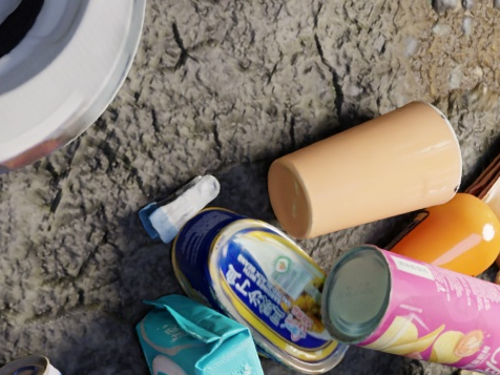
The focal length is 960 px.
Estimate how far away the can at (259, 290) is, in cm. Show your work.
Endpoints: (184, 224), (347, 351)
Real size ≈ 14.4 cm
Size in pixels = sqrt((347 - 184)^2 + (351 - 224)^2) = 207 px
Distance from the camera = focal length * real size / size in pixels = 960 * 14.4 / 207 = 66.8 cm
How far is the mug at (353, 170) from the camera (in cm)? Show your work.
Endpoints: (276, 217), (458, 140)
Real size ≈ 14.1 cm
Size in pixels = sqrt((458 - 276)^2 + (217 - 140)^2) = 198 px
Distance from the camera = focal length * real size / size in pixels = 960 * 14.1 / 198 = 68.4 cm
